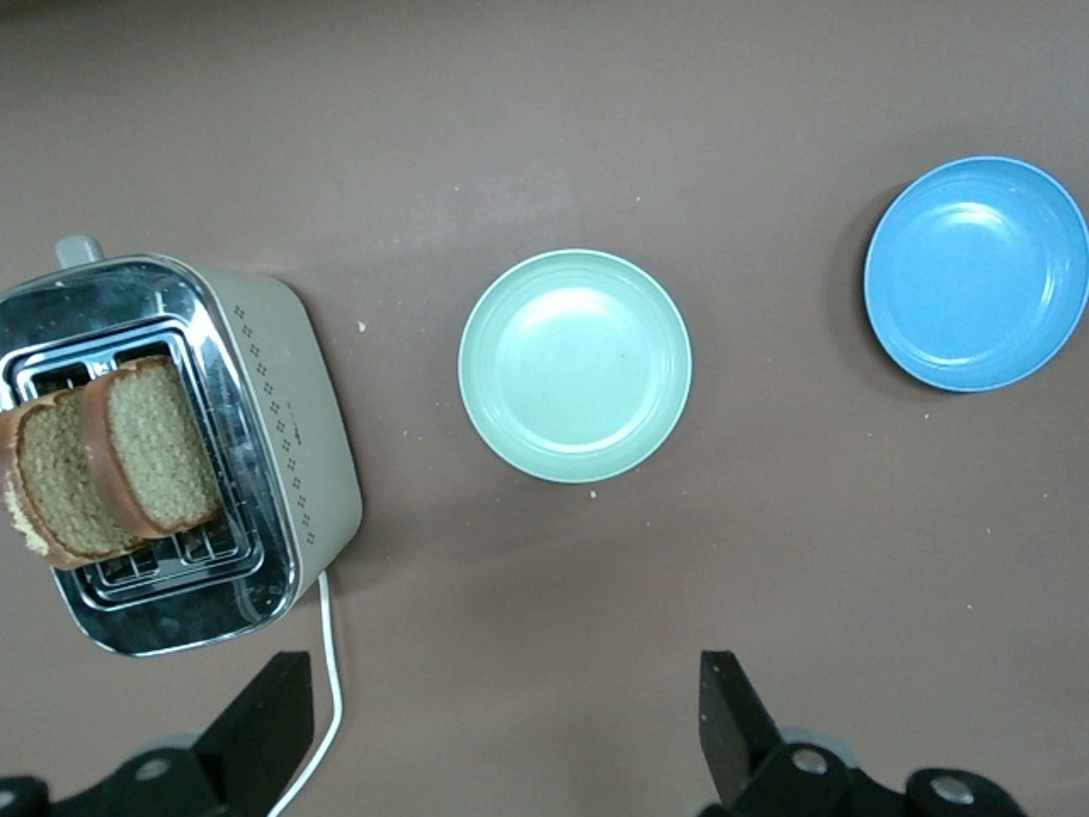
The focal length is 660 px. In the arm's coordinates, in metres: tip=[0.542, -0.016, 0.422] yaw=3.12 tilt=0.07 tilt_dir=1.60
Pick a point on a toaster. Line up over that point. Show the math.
Toaster: pixel (222, 579)
Where the gripper would land: (536, 411)
Gap right in the image ≈ -0.199 m
Gap up in the image ≈ -0.077 m
Image right, in the arm's axes = (cos(yaw), sin(yaw)) = (cos(3.12), sin(3.12)) = (-1.000, 0.022)
Image up, in the arm's axes = (-sin(yaw), cos(yaw)) = (-0.022, -1.000)
Move = gap right × image right + gap up × image up = -0.199 × (-1.000, 0.022) + (-0.077) × (-0.022, -1.000) = (0.201, 0.073) m
Target = tip + move = (0.542, -0.016) + (0.201, 0.073) = (0.743, 0.057) m
Length of the move = √(0.201² + 0.073²) = 0.214 m
Lined up to begin with (within 0.02 m)? 0.214 ≥ 0.02, so no
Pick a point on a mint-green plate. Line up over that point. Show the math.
Mint-green plate: pixel (575, 353)
Where the gripper would land: (536, 411)
Gap right in the image ≈ 0.036 m
Gap up in the image ≈ 0.051 m
Image right, in the arm's axes = (cos(yaw), sin(yaw)) = (cos(3.12), sin(3.12)) = (-1.000, 0.022)
Image up, in the arm's axes = (-sin(yaw), cos(yaw)) = (-0.022, -1.000)
Move = gap right × image right + gap up × image up = 0.036 × (-1.000, 0.022) + 0.051 × (-0.022, -1.000) = (-0.037, -0.050) m
Target = tip + move = (0.542, -0.016) + (-0.037, -0.050) = (0.505, -0.066) m
Length of the move = √((-0.037)² + (-0.050)²) = 0.062 m
Lined up to begin with (within 0.02 m)? 0.062 ≥ 0.02, so no
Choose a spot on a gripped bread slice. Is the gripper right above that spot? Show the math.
Gripped bread slice: pixel (153, 472)
Where the gripper would land: (536, 411)
Gap right in the image ≈ -0.221 m
Gap up in the image ≈ -0.002 m
Image right, in the arm's axes = (cos(yaw), sin(yaw)) = (cos(3.12), sin(3.12)) = (-1.000, 0.022)
Image up, in the arm's axes = (-sin(yaw), cos(yaw)) = (-0.022, -1.000)
Move = gap right × image right + gap up × image up = -0.221 × (-1.000, 0.022) + (-0.002) × (-0.022, -1.000) = (0.221, -0.003) m
Target = tip + move = (0.542, -0.016) + (0.221, -0.003) = (0.763, -0.019) m
Length of the move = √(0.221² + (-0.003)²) = 0.221 m
Lined up (within 0.02 m)? 0.221 ≥ 0.02, so no
